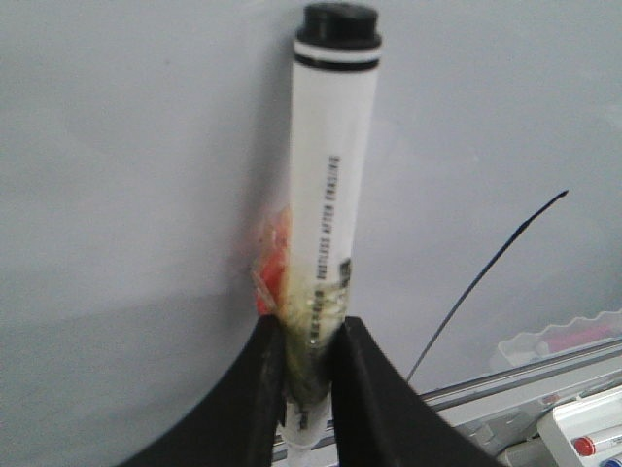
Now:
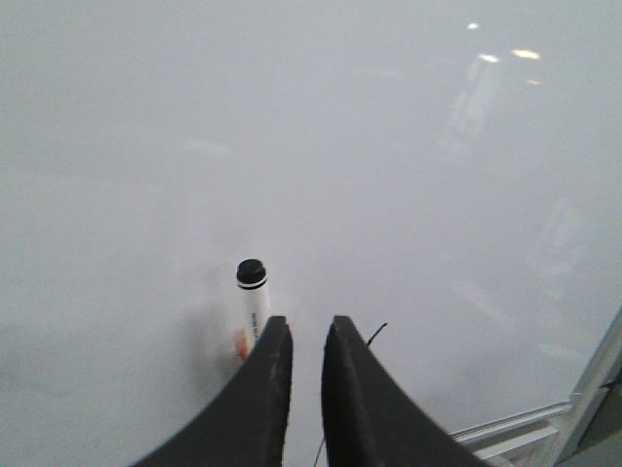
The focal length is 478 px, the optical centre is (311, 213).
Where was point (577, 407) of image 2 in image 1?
out of view
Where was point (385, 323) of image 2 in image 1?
[563, 191]
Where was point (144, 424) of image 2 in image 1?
[62, 373]
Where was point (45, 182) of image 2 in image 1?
out of view
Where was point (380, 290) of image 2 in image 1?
[571, 125]
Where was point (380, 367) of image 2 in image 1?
on the gripper
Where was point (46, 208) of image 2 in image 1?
out of view
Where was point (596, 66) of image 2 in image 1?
out of view
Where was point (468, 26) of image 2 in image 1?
out of view
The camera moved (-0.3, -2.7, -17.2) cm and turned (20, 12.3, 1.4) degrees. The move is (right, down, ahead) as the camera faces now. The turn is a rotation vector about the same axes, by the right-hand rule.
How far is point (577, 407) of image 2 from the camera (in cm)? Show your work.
Same point in image 1: out of view, so can't triangulate
Depth by eye ~ 63.3 cm
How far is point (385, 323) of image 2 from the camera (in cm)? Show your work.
Same point in image 1: (563, 191)
Lens distortion: small
With the camera's turn undone = (563, 191) rotated by (-20, -12.3, -1.4) degrees = (452, 353)
Disparity in x = 452 - 385 = 67 px
Pixels from centre = 452 - 311 = 141 px
Depth = (focal length * move right - pixels from centre * move ahead) / disparity = (478 * (-0.3) - 141 * (-17.2)) / 67 = (-143.4 - (-2425.2)) / 67 = 2281.8 / 67 = 34.1 cm
